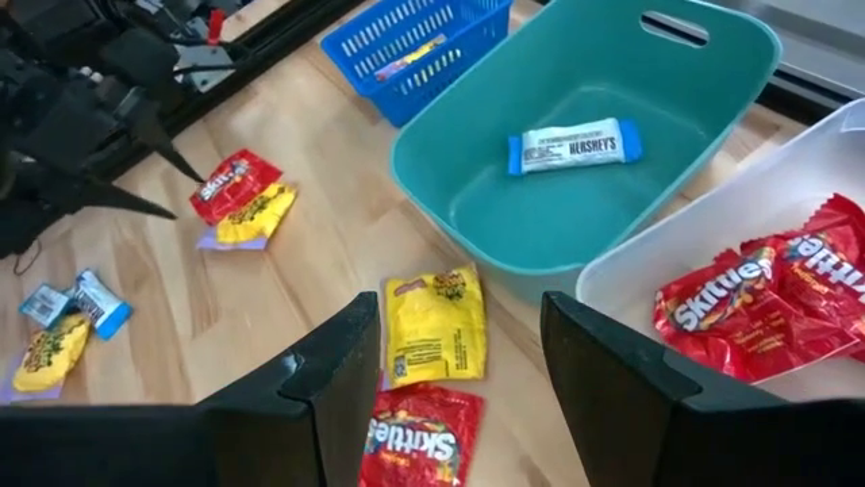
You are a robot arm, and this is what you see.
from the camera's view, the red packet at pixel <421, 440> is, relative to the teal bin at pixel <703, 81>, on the left.
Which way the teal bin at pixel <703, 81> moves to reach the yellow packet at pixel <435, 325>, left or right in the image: left.
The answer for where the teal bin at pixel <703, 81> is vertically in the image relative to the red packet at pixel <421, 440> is up.
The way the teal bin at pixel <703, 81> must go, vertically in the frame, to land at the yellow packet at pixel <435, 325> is down.
